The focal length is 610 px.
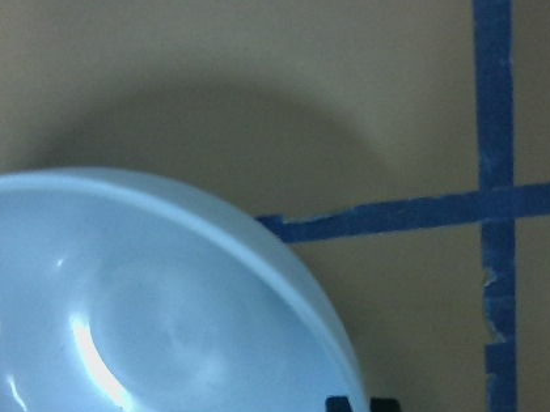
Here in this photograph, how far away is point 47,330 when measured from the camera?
0.193 metres

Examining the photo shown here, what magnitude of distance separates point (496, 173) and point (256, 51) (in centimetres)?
7.7

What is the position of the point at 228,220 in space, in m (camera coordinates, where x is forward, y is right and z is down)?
(0.160, -0.012, 0.004)

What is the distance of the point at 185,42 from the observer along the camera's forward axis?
0.572 feet

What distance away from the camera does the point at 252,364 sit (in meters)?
0.192

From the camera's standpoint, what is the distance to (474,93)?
0.168 metres

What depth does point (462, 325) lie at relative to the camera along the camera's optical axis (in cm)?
19.0

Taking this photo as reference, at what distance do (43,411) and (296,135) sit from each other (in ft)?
0.392

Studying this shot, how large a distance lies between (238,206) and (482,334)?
88mm

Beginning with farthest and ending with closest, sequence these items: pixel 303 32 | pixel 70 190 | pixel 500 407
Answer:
pixel 500 407
pixel 303 32
pixel 70 190

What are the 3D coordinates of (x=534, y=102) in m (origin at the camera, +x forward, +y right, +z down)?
(0.166, 0.071, -0.028)

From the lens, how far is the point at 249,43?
6.77 inches

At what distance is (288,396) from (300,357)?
0.014 m

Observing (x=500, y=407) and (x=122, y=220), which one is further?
(x=500, y=407)

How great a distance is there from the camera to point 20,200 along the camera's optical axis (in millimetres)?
164

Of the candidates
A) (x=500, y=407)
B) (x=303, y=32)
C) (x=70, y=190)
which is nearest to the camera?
(x=70, y=190)

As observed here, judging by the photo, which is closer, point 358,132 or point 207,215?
point 207,215

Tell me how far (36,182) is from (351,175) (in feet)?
0.282

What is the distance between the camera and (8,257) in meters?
0.178

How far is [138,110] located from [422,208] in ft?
0.292

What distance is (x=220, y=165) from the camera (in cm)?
18.5

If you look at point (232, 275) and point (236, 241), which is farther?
point (232, 275)

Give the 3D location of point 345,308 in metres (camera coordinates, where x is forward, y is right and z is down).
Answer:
(0.194, 0.023, 0.033)
